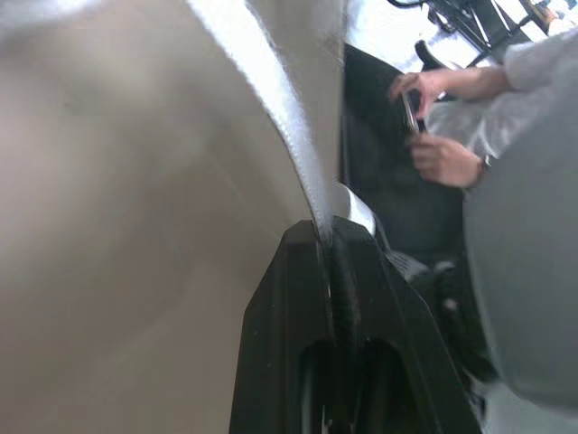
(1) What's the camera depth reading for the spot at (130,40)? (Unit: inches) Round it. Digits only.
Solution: 5
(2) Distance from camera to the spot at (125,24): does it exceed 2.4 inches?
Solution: yes
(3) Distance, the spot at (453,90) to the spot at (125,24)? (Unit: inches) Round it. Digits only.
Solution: 35
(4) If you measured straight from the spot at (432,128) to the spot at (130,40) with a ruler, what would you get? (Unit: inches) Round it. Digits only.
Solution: 35
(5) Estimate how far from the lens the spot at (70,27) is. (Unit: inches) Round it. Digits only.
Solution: 5
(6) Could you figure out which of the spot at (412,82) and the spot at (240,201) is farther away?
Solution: spot at (412,82)
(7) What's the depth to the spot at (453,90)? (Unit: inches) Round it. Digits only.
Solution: 34
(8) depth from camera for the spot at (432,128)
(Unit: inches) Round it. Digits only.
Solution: 35
